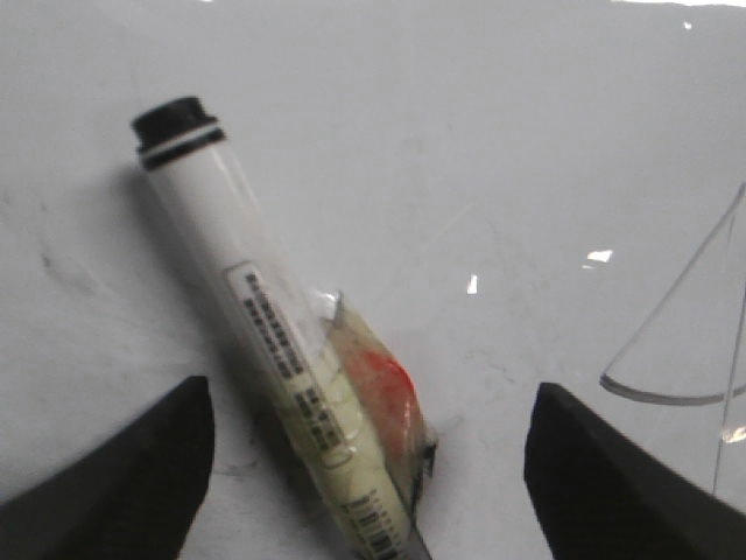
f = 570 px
hand move to the marker at (x=233, y=268) = 3 cm left / 3 cm up / 0 cm forward.
